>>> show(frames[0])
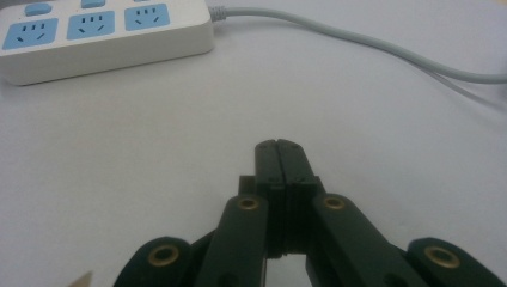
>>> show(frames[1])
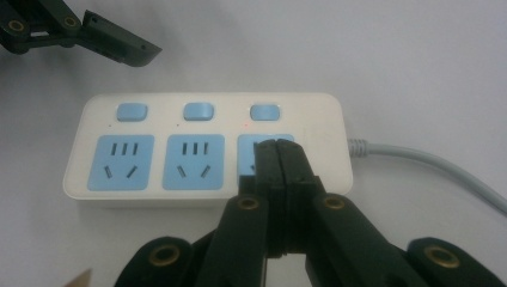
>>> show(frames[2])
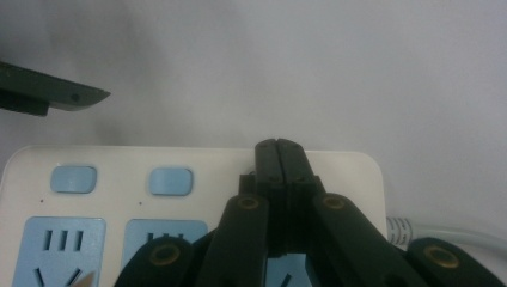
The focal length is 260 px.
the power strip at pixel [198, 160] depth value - 114 millimeters
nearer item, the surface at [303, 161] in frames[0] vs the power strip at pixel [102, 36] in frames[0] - The surface at [303, 161] in frames[0]
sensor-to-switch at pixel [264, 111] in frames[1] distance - 166 millimeters
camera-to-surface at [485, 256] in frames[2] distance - 134 millimeters
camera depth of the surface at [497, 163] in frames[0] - 174 millimeters
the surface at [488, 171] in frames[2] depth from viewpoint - 144 millimeters
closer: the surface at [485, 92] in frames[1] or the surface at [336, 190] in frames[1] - The surface at [336, 190] in frames[1]
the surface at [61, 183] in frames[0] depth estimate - 159 millimeters
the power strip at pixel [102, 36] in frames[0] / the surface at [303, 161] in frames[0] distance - 187 millimeters
